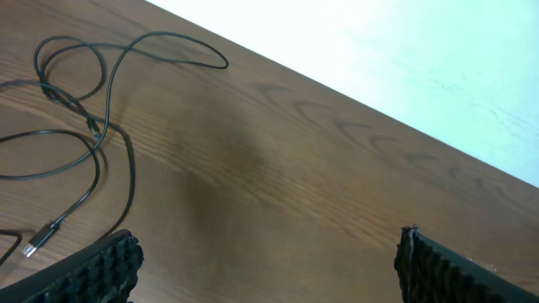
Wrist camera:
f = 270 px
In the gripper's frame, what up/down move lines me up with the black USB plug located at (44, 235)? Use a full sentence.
For the arm to point straight at the black USB plug located at (44, 235), its up/down shift in the end effector's frame is 180 mm down.
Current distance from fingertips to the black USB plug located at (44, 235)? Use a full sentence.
Right now, the black USB plug located at (44, 235) is 398 mm from the gripper tips.
